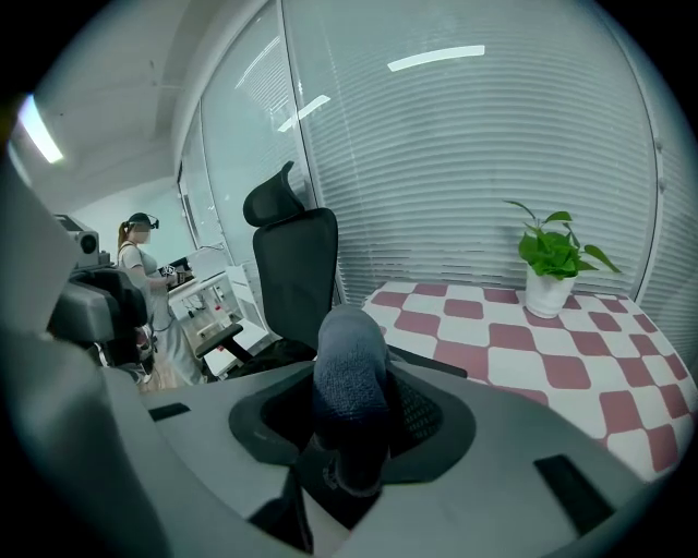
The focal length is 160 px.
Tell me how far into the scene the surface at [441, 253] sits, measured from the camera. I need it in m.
0.422

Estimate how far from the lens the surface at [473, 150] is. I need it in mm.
269

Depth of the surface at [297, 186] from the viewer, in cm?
56.0

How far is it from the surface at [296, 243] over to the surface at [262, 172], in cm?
47.2

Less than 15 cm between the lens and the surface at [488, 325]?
No

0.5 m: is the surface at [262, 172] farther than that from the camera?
Yes

